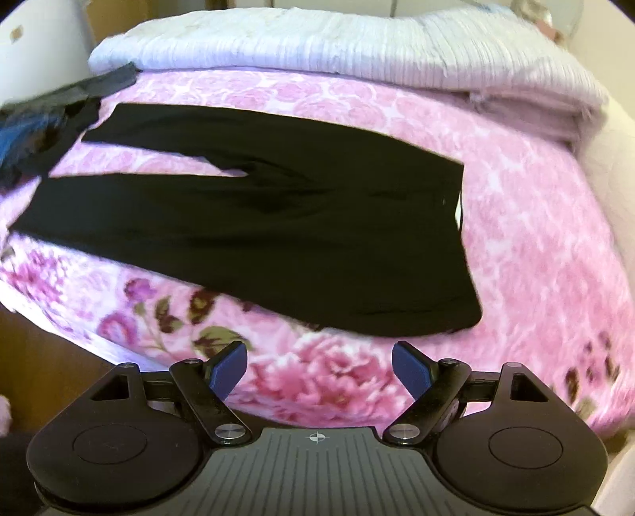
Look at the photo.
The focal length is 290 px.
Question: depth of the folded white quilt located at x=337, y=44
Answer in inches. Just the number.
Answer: 26.8

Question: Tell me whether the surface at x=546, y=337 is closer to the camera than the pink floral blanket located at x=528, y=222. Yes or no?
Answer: yes

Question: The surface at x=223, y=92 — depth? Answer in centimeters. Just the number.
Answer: 70.1

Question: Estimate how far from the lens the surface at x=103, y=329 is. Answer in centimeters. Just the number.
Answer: 40.4

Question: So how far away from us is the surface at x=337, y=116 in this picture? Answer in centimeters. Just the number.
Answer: 65.2

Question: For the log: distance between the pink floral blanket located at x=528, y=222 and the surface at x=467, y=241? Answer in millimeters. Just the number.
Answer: 206

